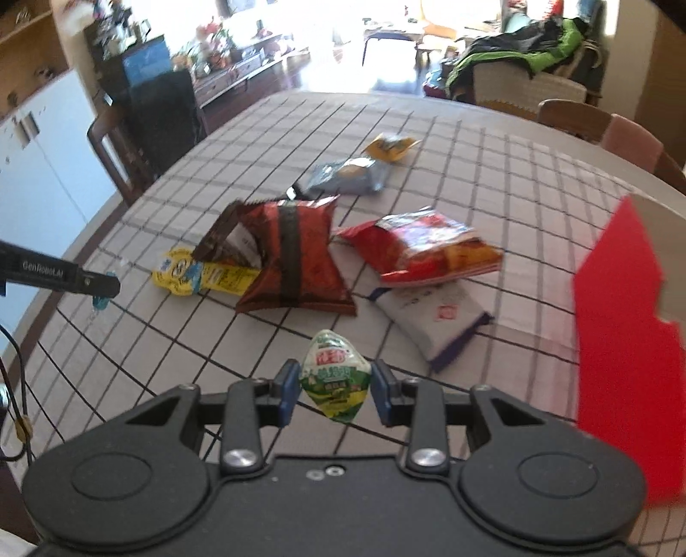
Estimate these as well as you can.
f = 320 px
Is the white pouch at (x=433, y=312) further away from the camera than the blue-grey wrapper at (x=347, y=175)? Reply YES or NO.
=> NO
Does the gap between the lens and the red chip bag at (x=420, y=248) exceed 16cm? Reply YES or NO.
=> YES
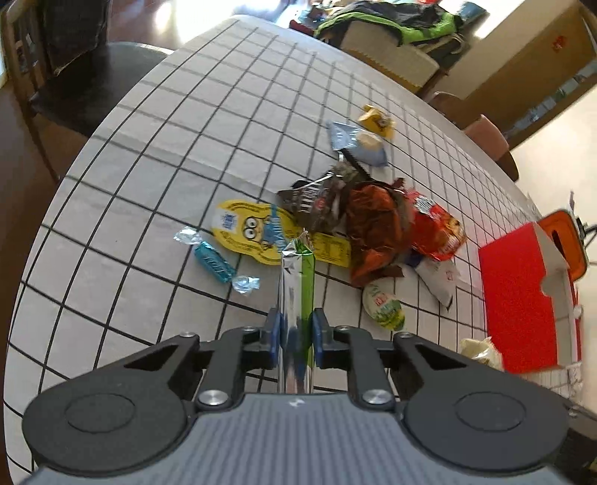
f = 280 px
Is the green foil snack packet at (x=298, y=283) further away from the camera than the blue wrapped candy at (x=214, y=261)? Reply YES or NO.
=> NO
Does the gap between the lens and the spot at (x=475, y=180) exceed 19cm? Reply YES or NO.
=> YES
